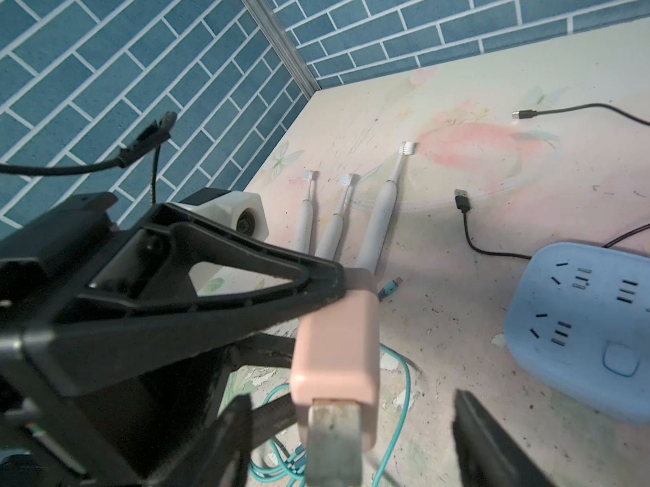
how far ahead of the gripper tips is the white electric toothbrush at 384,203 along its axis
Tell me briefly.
Approximately 311 mm.
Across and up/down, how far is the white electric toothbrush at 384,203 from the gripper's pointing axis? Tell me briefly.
Go 49 mm to the right and 63 mm down.
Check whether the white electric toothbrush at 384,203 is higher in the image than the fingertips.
Yes.
